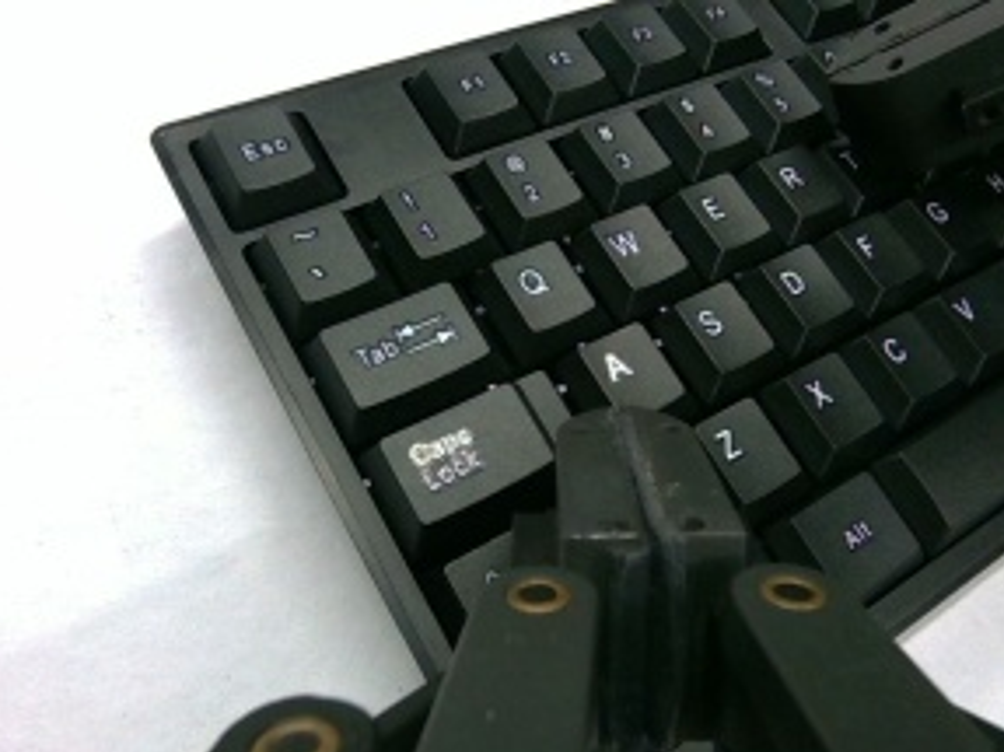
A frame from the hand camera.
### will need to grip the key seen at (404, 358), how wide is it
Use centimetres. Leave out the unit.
1.7

